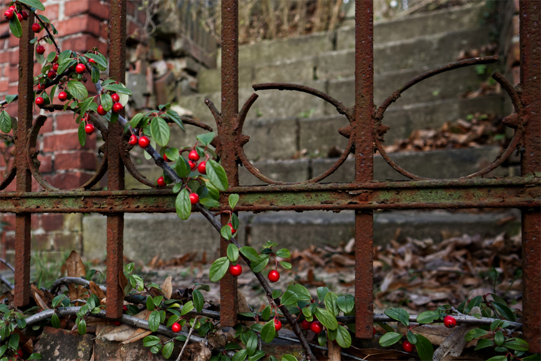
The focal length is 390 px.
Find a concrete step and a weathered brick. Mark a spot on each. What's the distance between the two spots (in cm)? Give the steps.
Concrete step: pixel (283, 232), depth ≈ 125.6 cm
Weathered brick: pixel (66, 142), depth ≈ 130.6 cm
Difference in the image plane ≈ 78.3 cm
Depth difference = 130.6 - 125.6 = 5.0 cm
Distance = sqrt(difference in the image plane^2 + depth difference^2) = sqrt(78.3^2 + 5.0^2) = 78.5 cm
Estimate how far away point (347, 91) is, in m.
1.714
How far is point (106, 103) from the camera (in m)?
0.576
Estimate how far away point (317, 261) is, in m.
1.170
